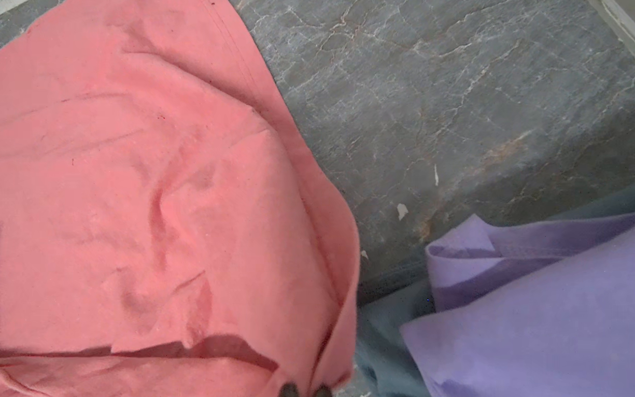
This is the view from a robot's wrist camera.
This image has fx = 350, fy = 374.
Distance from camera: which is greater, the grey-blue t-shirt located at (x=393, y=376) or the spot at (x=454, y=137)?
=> I think the spot at (x=454, y=137).
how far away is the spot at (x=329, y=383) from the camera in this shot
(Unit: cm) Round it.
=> It's about 10 cm away.
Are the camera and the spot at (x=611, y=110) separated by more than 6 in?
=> yes
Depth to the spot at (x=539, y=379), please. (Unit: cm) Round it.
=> Maybe 14 cm.
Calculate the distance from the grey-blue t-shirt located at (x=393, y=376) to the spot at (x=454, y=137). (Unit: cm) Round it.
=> ~16 cm
